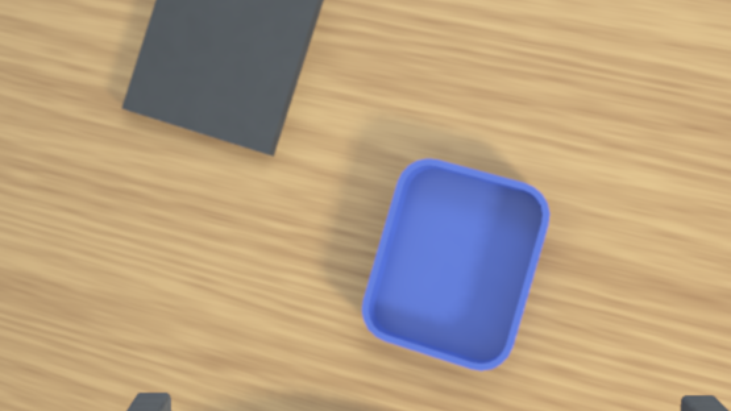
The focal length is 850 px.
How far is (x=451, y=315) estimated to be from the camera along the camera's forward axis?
460 mm

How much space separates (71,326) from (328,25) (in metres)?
0.237

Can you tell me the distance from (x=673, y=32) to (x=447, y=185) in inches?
5.64

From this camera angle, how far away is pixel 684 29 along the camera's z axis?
449mm

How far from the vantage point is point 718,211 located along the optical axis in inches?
17.27

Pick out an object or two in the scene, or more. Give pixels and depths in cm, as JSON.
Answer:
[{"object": "tile", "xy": [224, 58], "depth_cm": 49.1}, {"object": "tray", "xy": [456, 264], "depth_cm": 46.1}]

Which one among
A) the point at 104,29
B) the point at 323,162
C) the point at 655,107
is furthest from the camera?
the point at 104,29

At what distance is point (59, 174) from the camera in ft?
1.701

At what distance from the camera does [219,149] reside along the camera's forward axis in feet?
1.634

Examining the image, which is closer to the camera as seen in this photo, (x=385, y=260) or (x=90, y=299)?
(x=385, y=260)

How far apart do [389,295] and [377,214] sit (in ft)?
0.152

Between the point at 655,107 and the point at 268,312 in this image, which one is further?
the point at 268,312

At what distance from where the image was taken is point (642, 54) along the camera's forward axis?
0.452 m

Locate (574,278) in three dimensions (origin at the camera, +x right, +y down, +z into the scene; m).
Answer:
(0.111, 0.039, 0.451)

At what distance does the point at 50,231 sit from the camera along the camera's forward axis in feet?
1.696

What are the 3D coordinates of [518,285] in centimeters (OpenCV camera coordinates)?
(8.2, 4.3, 45.4)

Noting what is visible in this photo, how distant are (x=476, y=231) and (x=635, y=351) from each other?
10.3 centimetres

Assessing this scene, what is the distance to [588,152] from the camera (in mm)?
454
